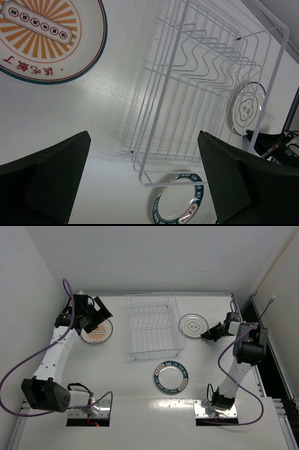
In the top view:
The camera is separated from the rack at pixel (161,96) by 42.8 centimeters.
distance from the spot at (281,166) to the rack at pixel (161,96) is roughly 35.7 centimeters
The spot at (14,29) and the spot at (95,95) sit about 15.8 centimeters from each other.
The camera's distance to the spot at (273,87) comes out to 66.0 centimeters.
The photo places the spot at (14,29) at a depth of 27.5 centimeters.
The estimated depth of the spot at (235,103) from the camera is 56.9 centimeters.
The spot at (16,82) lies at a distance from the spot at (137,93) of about 21.7 centimeters.
